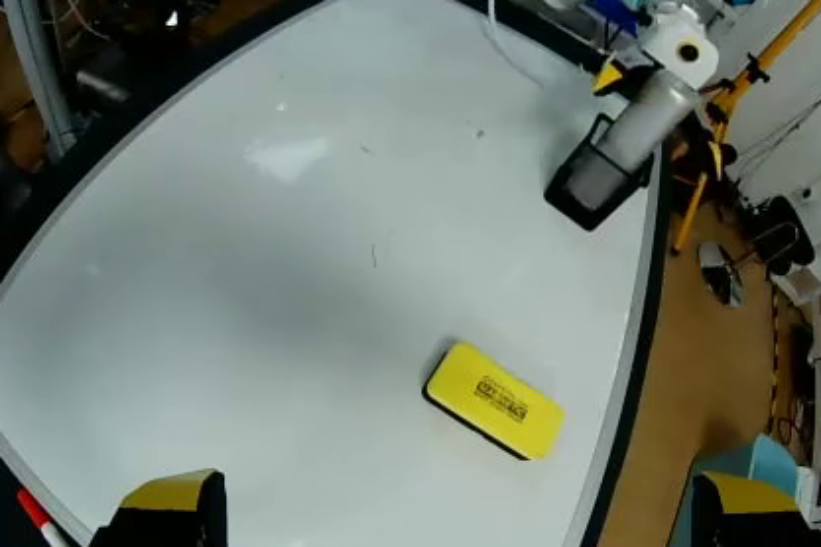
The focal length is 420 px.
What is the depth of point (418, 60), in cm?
49.4
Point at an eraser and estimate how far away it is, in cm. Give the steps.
Location: (493, 402)
Endpoints: (477, 431), (515, 376)
Span in the image = sqrt((515 - 477)^2 + (431 - 376)^2) = 67 px
Real span: about 5.3 cm
Depth = focal length * real span / span in the image = 420 * 5.3 / 67 = 33.2 cm
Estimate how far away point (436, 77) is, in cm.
48.8
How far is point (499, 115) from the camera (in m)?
0.495
